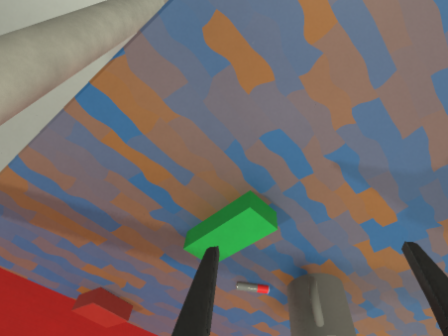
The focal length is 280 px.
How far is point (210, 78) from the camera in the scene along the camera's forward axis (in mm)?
207

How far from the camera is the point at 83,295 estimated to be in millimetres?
408

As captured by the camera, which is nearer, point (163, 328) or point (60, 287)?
point (60, 287)

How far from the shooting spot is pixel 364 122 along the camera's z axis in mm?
215

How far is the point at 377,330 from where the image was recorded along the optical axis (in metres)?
0.440

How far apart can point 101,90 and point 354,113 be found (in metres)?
0.195

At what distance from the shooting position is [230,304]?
0.413m

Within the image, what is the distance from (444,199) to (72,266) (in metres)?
0.437

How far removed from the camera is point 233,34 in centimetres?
18.7

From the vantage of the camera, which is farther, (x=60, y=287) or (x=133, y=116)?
(x=60, y=287)

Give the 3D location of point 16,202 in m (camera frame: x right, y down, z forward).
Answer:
(-0.206, 0.035, 0.307)

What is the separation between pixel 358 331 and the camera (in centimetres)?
44.6

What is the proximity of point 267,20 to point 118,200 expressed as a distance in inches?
8.57

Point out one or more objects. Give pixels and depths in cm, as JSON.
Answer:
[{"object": "mug", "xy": [331, 312], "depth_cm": 30.9}, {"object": "block", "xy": [233, 227], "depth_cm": 27.1}, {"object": "battery", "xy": [252, 287], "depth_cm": 36.4}]

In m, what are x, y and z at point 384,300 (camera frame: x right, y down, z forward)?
(0.235, 0.195, 0.381)

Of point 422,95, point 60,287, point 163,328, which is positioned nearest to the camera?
point 422,95

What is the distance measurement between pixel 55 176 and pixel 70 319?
0.484 metres

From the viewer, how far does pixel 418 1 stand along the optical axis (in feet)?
0.532
